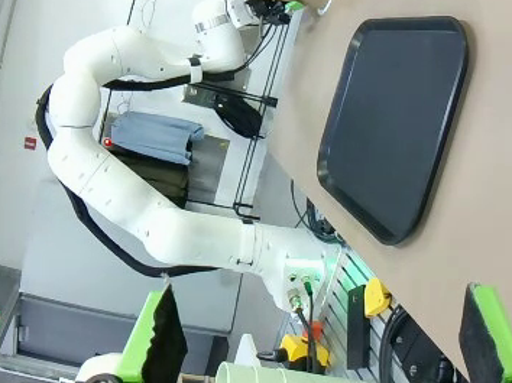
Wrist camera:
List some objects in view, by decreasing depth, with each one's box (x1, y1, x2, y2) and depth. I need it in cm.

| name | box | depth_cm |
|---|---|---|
| blue cloth | [111, 111, 204, 165] | 415.2 |
| black plastic tray | [317, 16, 469, 244] | 65.8 |

